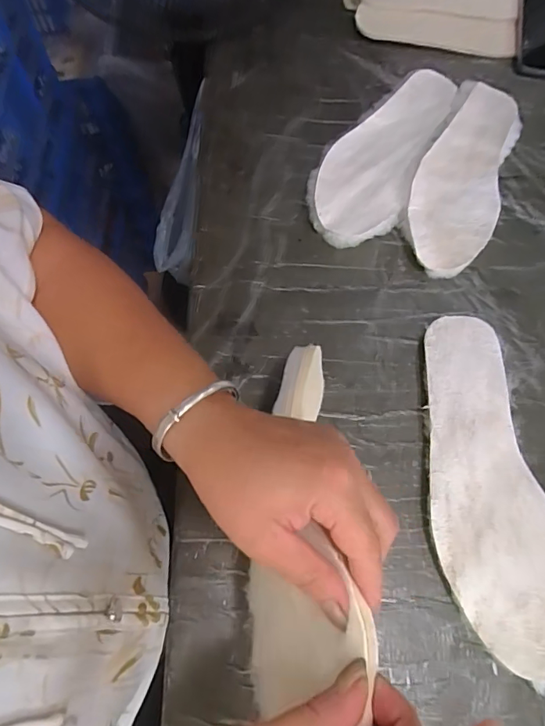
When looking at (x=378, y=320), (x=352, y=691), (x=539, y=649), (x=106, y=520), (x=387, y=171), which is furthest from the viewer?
(x=387, y=171)

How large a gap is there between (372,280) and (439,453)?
0.184m

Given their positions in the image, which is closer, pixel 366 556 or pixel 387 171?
pixel 366 556

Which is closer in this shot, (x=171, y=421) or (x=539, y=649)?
(x=171, y=421)

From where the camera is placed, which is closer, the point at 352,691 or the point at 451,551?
the point at 352,691

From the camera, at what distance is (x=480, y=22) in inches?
24.08

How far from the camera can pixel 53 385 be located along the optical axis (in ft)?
0.845

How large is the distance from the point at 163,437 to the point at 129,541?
2.85 inches

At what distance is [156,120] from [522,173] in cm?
69.7

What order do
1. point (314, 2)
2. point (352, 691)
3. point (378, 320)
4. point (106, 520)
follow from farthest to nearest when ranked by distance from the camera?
1. point (314, 2)
2. point (378, 320)
3. point (106, 520)
4. point (352, 691)

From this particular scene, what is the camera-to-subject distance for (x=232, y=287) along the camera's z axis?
45.0 centimetres

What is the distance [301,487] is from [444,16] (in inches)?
26.96

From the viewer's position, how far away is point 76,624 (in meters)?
0.225

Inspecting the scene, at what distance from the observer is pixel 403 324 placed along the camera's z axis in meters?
0.443

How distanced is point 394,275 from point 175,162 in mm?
725

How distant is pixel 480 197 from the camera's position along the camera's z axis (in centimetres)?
49.3

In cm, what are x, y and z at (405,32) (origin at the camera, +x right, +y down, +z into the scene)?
(17.8, -44.2, 61.3)

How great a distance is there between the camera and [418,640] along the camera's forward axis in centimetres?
33.2

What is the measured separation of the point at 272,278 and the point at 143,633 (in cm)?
31.8

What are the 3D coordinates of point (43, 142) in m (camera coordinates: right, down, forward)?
(-0.390, -0.376, 0.779)

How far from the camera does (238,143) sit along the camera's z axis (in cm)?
52.5

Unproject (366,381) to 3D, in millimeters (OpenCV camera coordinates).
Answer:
(85, 17, 416)

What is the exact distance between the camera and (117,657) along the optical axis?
0.249m
